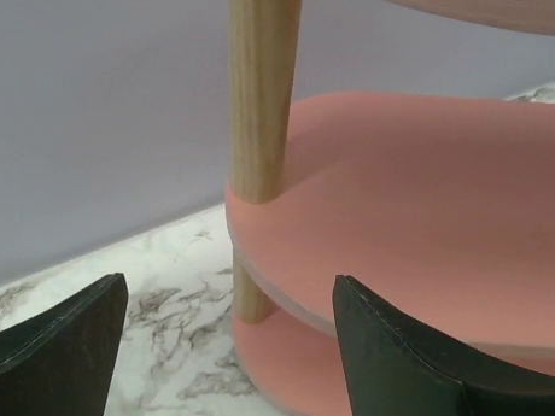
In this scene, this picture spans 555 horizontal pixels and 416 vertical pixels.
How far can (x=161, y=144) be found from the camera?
41.1 cm

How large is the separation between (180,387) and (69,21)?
28.7 cm

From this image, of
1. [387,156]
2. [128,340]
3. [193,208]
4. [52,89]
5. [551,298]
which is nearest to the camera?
[551,298]

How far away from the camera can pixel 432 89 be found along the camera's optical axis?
56.6cm

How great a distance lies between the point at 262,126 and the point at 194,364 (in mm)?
252

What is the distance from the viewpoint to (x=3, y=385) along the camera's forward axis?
0.07 metres

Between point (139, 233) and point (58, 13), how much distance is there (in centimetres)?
24.2

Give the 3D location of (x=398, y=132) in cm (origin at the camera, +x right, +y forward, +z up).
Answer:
(7.7, 31.0, 4.9)

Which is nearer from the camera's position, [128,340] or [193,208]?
[128,340]

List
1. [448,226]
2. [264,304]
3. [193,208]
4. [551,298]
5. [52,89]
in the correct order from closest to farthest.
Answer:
[551,298] → [448,226] → [52,89] → [264,304] → [193,208]

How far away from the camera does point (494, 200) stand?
27.9 centimetres

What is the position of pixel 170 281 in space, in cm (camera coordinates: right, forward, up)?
(-10.2, 44.4, -7.0)

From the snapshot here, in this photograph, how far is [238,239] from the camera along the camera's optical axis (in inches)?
9.91

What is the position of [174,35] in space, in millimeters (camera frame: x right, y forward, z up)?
(-75, 341, 124)

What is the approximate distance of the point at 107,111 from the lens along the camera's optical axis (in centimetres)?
35.7

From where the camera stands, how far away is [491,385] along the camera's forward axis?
0.07m

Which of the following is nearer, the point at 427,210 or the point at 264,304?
the point at 427,210

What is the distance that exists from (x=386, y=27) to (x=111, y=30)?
0.26m

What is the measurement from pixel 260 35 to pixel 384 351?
13.6 centimetres

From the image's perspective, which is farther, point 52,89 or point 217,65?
point 217,65

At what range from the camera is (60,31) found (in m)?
0.29

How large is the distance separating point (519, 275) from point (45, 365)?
0.767 ft

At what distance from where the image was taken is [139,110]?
14.65 inches
